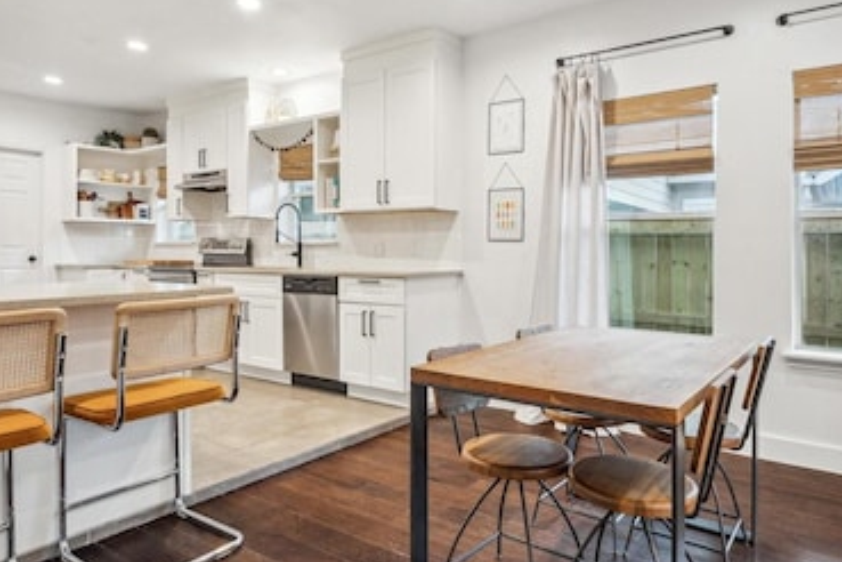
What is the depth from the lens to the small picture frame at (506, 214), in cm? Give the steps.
Edge pixels: (505, 187), (505, 243)
Physical size parallel to the image plane: about 39.2 cm
Apparent size = 243 - 187 = 56 px
Focal length: about 620 px
Depth = focal length * physical size / apparent size = 620 * 39.2 / 56 = 434.0 cm
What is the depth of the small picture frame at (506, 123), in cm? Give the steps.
Edge pixels: (506, 99), (506, 155)
Physical size parallel to the image plane: about 39.2 cm
Apparent size = 155 - 99 = 56 px
Depth = focal length * physical size / apparent size = 620 * 39.2 / 56 = 434.0 cm
